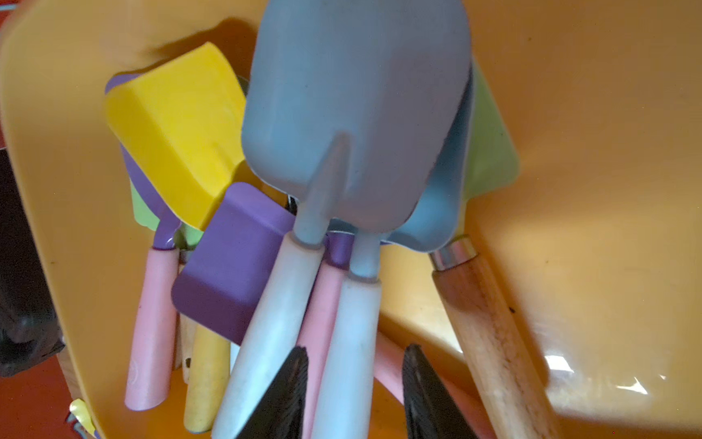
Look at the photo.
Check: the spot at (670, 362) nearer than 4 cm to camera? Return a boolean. False
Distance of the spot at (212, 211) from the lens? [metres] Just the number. 0.156
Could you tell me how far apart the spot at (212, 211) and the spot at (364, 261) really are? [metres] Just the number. 0.097
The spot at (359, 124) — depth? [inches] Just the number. 3.6
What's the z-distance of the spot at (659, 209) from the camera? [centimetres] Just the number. 8.8
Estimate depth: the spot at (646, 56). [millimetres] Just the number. 80
